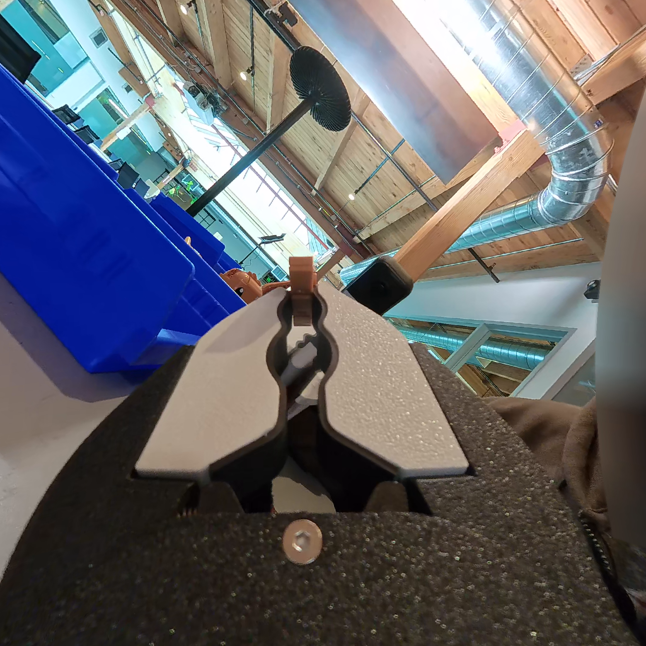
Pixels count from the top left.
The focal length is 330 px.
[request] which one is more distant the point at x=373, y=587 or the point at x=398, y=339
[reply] Between the point at x=373, y=587 and the point at x=398, y=339, the greater distance from the camera belongs to the point at x=398, y=339.
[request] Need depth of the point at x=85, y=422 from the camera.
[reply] Measured from the camera, the point at x=85, y=422 is 0.181 m away.
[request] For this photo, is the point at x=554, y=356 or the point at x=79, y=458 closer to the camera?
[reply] Between the point at x=79, y=458 and the point at x=554, y=356, the nearer to the camera turns out to be the point at x=79, y=458.
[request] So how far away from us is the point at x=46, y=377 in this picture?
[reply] From where the picture was taken, the point at x=46, y=377 is about 0.182 m away.
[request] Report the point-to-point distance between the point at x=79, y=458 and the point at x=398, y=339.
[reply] Measured point to point, the point at x=79, y=458 and the point at x=398, y=339 are 0.081 m apart.
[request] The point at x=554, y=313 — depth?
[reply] The distance between the camera and the point at x=554, y=313 comes out to 2.766 m.
